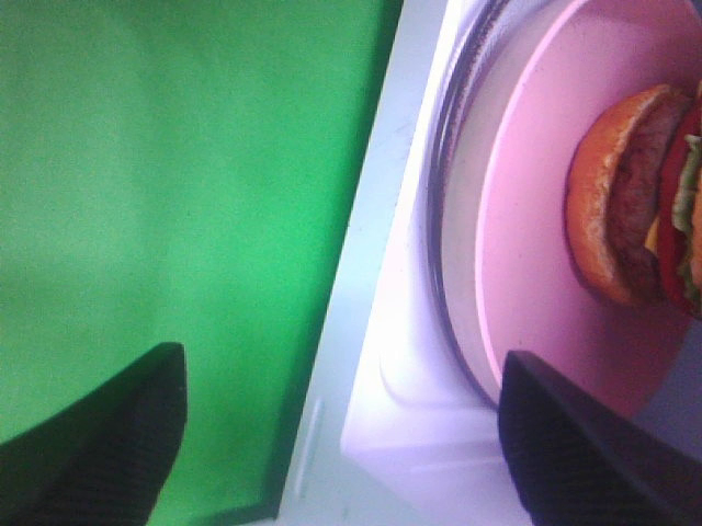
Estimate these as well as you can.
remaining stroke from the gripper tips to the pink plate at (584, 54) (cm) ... 14.9
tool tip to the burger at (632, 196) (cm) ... 16.2
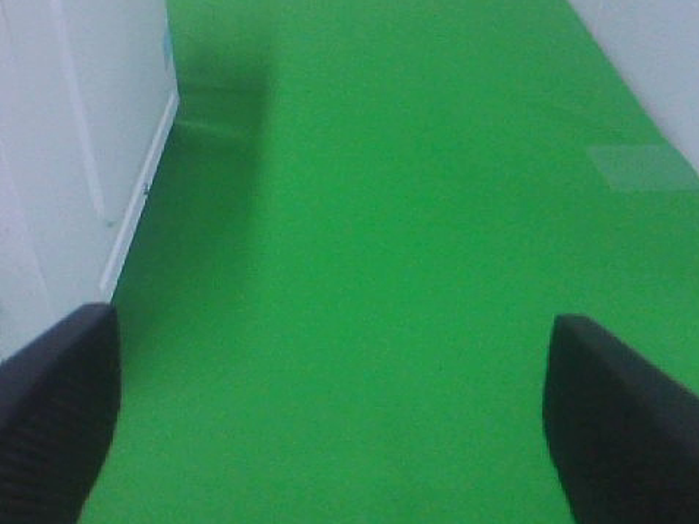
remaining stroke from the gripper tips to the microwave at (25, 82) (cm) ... 19.0
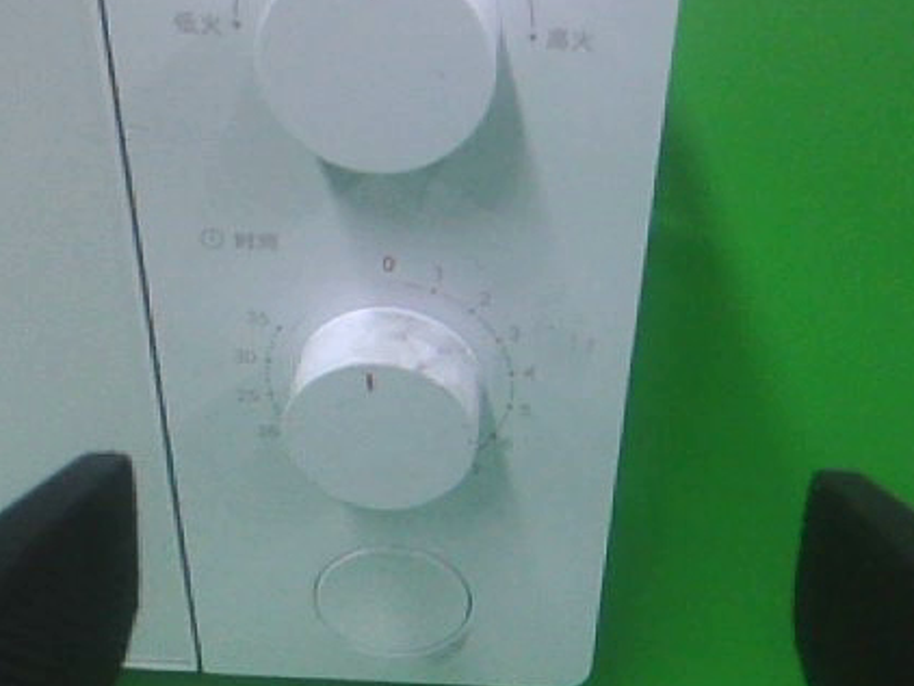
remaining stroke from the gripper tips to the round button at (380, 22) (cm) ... 6.0
